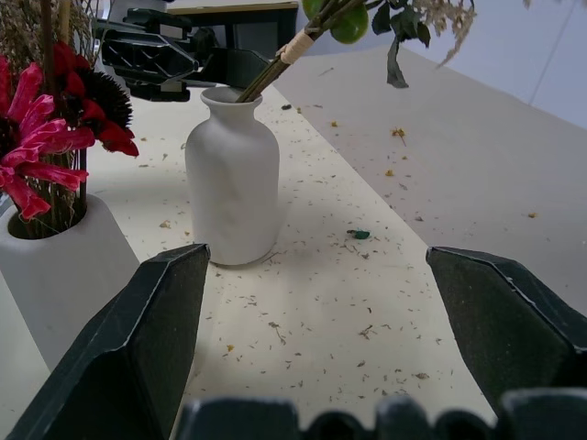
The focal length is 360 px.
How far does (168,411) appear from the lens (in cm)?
7.0

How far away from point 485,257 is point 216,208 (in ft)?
0.69

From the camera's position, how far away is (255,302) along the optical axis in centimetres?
29.2

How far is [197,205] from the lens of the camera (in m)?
0.28

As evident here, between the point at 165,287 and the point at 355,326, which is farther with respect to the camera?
the point at 355,326

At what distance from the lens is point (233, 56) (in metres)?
0.27

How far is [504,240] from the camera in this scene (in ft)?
1.17

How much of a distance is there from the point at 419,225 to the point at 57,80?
0.33 metres

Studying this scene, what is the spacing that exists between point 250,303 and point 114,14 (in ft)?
0.74

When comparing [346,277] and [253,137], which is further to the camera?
[346,277]

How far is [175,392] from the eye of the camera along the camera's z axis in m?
0.07

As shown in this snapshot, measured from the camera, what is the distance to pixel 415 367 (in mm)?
251

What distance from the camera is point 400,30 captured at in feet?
0.60

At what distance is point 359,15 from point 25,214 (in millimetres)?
163

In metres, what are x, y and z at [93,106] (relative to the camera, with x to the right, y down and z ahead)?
(-0.066, -0.038, 0.121)

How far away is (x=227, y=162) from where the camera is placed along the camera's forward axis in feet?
0.82

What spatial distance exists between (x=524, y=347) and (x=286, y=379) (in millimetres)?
201

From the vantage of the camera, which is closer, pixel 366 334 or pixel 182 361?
pixel 182 361

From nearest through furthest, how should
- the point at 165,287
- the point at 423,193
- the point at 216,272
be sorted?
the point at 165,287, the point at 216,272, the point at 423,193

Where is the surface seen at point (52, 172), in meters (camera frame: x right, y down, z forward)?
(-0.075, -0.015, 0.114)

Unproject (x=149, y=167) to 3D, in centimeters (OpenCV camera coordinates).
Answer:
(-17.0, -6.4, 44.1)

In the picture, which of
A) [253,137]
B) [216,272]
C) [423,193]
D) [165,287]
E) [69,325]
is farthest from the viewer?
[423,193]

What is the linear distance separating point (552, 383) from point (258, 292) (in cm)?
25.1
